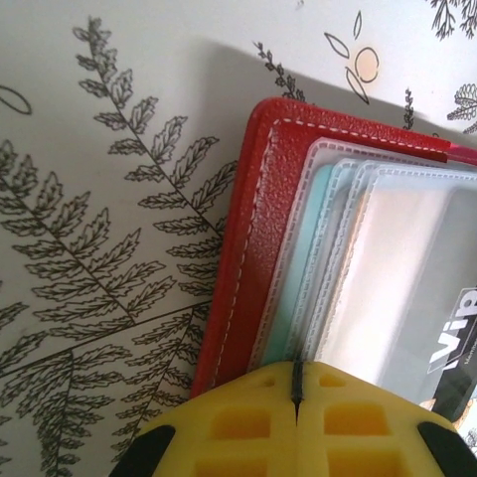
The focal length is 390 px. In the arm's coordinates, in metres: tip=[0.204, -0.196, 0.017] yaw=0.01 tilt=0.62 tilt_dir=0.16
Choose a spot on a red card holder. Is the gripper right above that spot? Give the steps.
Red card holder: at (282, 128)
Where the gripper would land: (277, 363)
Error right in the image ≈ -0.006 m
Error up in the image ≈ 0.060 m
Image right, in the arm's axes = (cos(yaw), sin(yaw)) = (cos(0.01), sin(0.01)) = (1.000, 0.010)
Image up, in the arm's axes = (-sin(yaw), cos(yaw)) = (-0.010, 1.000)
Move = error right * image right + error up * image up = -0.006 * (1.000, 0.010) + 0.060 * (-0.010, 1.000) = (-0.007, 0.060) m
Goal = tip + move = (0.204, -0.196) + (-0.007, 0.060) = (0.197, -0.136) m
Distance to move = sqrt((-0.007)^2 + 0.060^2) = 0.060 m
Lined up (within 0.02 m)? 0.060 >= 0.02, so no
